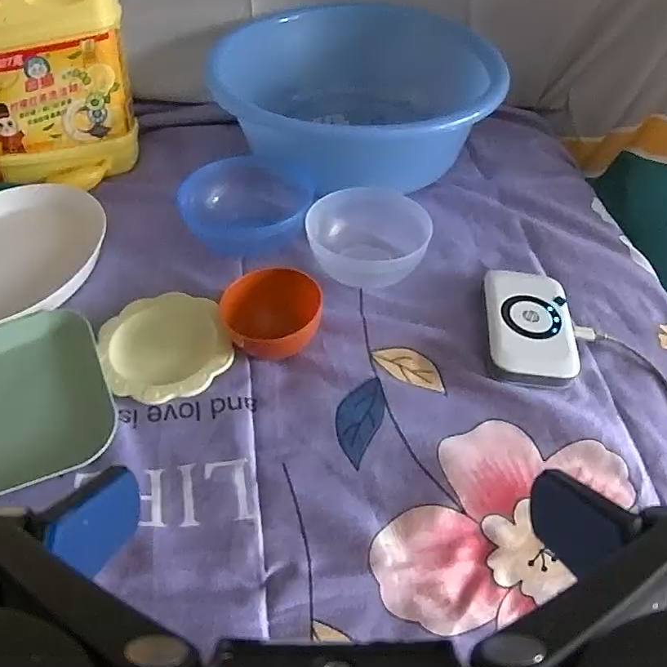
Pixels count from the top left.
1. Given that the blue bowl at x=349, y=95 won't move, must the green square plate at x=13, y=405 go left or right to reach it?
right
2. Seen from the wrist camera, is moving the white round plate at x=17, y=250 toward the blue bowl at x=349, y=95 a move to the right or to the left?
right
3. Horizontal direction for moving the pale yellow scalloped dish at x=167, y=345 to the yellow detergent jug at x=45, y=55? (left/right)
left
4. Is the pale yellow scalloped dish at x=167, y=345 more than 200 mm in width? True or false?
false
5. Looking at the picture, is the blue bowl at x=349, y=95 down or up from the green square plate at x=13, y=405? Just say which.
up
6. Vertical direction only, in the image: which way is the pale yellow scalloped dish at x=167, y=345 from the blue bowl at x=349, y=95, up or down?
down
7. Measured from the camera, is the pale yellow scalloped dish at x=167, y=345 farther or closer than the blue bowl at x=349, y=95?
closer
